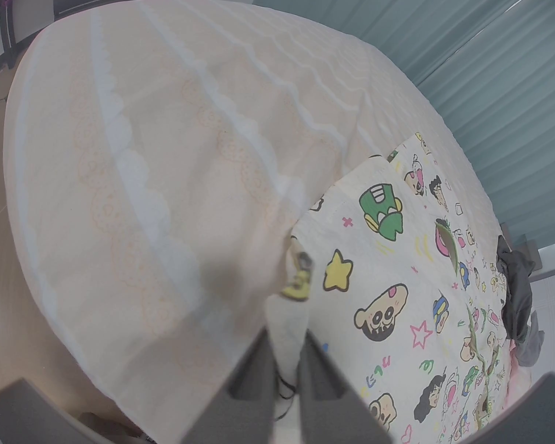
Is the spot at pixel x=229, y=138 or is the spot at pixel x=197, y=261 the farther one from the camera? the spot at pixel x=229, y=138
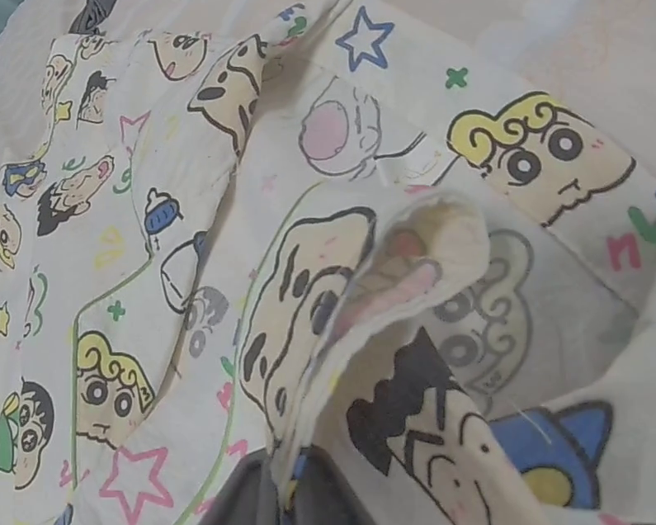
Is the spot at pixel x=70, y=270 or is the spot at pixel x=294, y=24 the farther one from the camera? the spot at pixel x=70, y=270
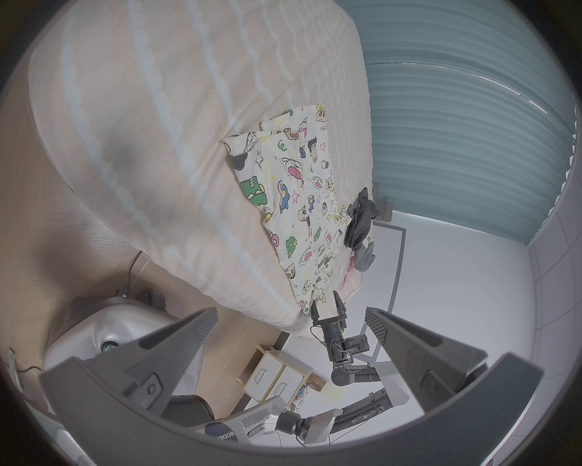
Is the spot at pixel x=206, y=359 or is the spot at pixel x=247, y=365 the farther one from the camera? the spot at pixel x=247, y=365
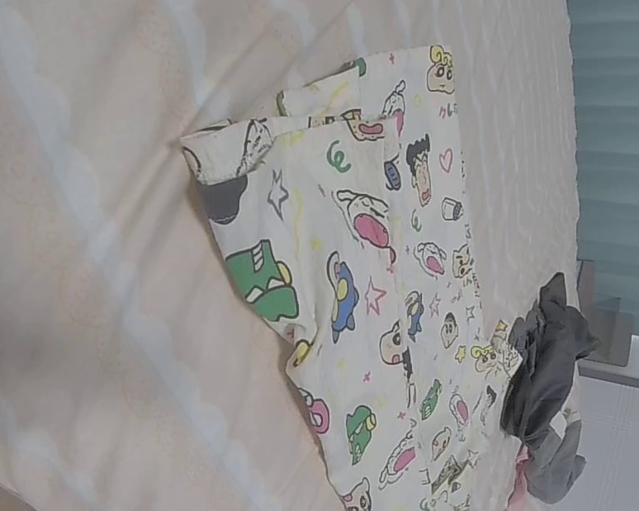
Is the spot at pixel x=122, y=85 or is the spot at pixel x=357, y=384 the farther one from the camera? the spot at pixel x=357, y=384
